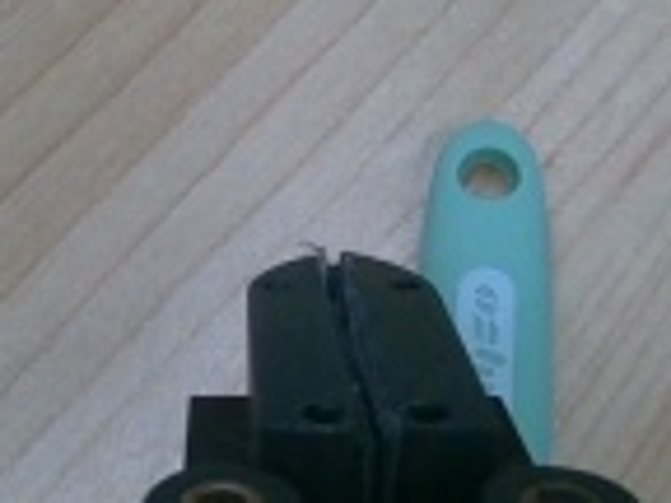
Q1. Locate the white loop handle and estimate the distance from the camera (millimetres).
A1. This photo doesn't show any white loop handle.

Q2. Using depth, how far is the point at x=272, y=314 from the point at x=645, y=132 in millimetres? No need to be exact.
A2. They're about 74mm apart.

